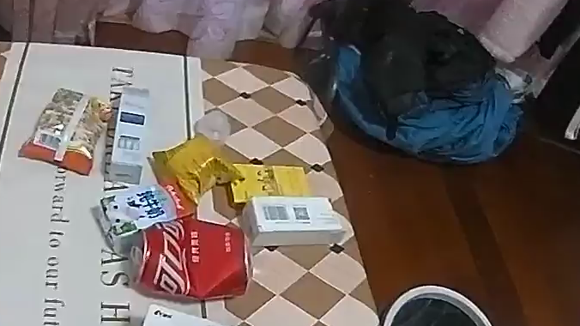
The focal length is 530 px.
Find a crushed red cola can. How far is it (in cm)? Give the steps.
Position in the image: (194, 262)
Edges: (133, 258), (248, 258)
Apparent size = 248 - 133 = 115 px
True size ≈ 10.6 cm
Depth = focal length · true size / apparent size = 530 · 10.6 / 115 = 48.9 cm
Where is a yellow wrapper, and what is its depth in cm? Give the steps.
Position in the image: (190, 166)
Edges: (169, 181), (220, 151)
Apparent size = √((220 - 169)² + (181 - 151)²) = 59 px
True size ≈ 6.4 cm
Depth = focal length · true size / apparent size = 530 · 6.4 / 59 = 57.5 cm
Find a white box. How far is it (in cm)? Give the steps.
Position in the image: (293, 220)
Edges: (242, 223), (340, 218)
Apparent size = √((340 - 242)² + (223 - 218)²) = 98 px
True size ≈ 11.0 cm
Depth = focal length · true size / apparent size = 530 · 11.0 / 98 = 59.5 cm
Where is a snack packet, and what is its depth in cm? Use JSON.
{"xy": [65, 130], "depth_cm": 53.0}
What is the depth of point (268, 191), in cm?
59.9
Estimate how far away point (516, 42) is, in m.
1.186
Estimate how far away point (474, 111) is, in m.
1.328
